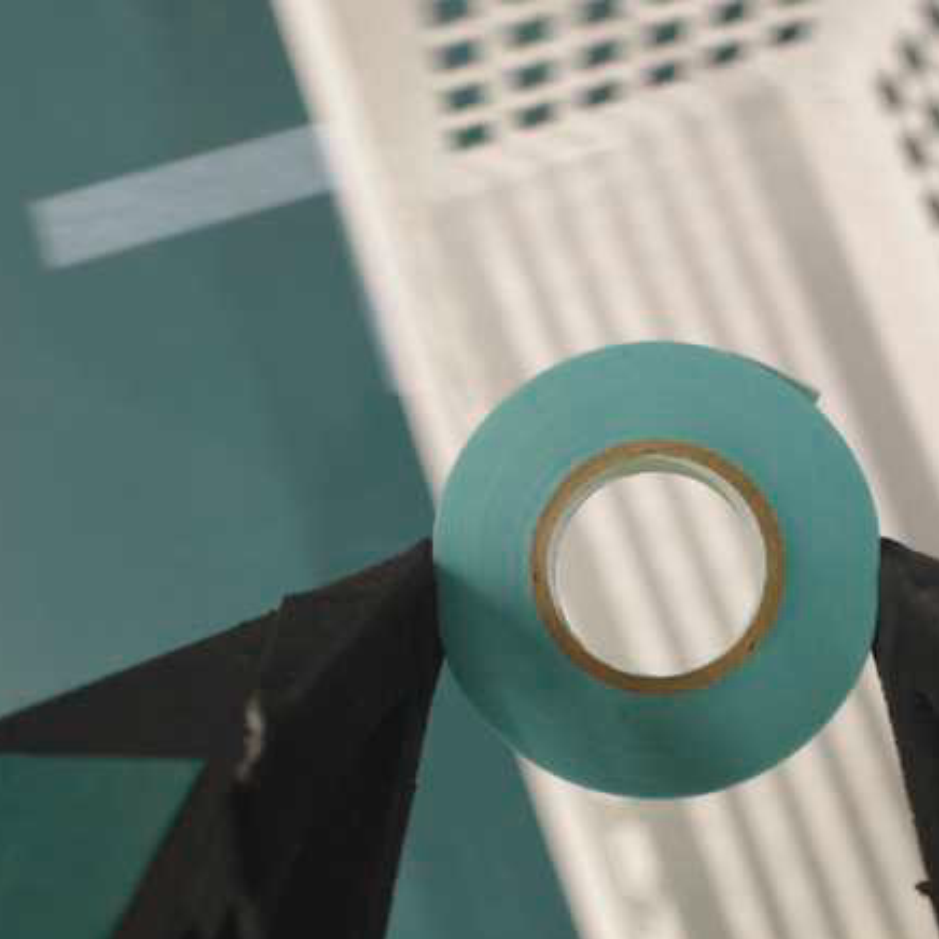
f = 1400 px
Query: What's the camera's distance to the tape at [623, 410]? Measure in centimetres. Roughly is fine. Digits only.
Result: 15
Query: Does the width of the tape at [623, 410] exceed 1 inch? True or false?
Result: true
